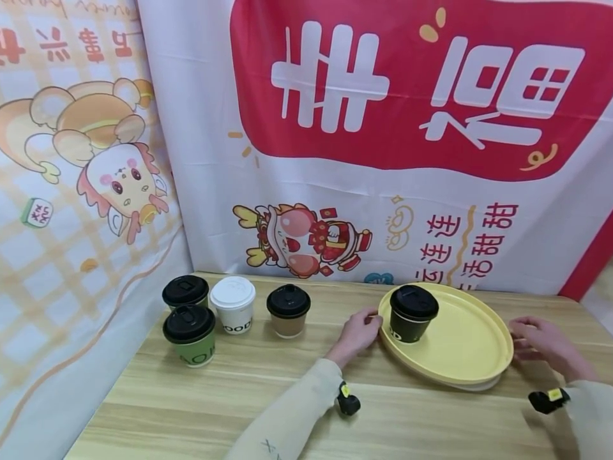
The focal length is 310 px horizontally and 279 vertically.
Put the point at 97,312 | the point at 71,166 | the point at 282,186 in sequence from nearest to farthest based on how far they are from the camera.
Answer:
the point at 71,166
the point at 97,312
the point at 282,186

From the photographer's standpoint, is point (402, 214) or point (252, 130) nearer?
point (252, 130)

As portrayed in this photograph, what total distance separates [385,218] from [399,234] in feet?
0.23

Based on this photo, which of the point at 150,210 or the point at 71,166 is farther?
the point at 150,210

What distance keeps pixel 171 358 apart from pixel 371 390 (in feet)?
1.29

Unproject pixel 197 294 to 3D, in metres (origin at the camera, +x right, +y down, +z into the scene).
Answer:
(-0.221, 0.145, 0.619)

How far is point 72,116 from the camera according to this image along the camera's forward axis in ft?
1.50

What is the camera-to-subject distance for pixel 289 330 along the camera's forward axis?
0.67m

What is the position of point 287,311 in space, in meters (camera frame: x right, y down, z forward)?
(-0.037, 0.178, 0.601)

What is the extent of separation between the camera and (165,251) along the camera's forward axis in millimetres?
709

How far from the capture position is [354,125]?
584mm

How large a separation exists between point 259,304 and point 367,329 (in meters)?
0.28

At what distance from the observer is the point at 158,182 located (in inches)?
26.03

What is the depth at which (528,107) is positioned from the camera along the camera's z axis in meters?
0.54

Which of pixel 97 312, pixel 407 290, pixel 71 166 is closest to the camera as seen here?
pixel 71 166

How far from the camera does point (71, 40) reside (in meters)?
0.42

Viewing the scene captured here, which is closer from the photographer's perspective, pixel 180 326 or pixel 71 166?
pixel 71 166

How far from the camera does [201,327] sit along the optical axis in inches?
21.57

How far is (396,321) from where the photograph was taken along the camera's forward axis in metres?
0.62

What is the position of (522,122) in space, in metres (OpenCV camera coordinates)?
(0.392, -0.217, 0.558)

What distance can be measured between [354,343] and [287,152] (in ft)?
1.41

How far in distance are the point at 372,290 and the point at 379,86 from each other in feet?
1.72

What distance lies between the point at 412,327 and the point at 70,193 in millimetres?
633
